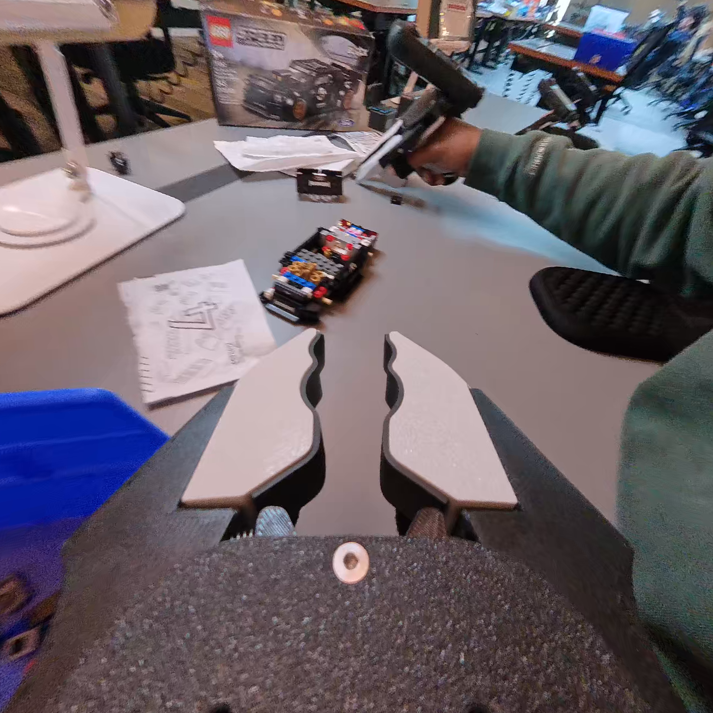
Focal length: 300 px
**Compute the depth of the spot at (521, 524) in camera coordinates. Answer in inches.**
~2.3 inches.

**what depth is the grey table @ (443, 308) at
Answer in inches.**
~12.6 inches.

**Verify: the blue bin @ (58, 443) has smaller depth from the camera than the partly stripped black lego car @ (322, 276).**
Yes.

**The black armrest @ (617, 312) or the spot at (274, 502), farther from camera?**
The black armrest @ (617, 312).

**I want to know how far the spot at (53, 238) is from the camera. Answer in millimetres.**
~280 millimetres.

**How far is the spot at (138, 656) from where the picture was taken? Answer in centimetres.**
~3.9 centimetres.

